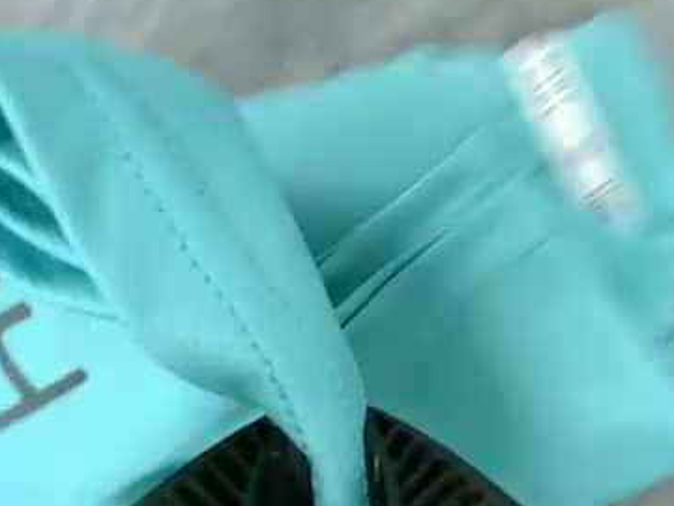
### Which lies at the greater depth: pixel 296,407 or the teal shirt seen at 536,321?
the teal shirt seen at 536,321

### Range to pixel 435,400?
about 21.2 cm

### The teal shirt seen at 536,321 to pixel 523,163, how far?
about 4.3 cm

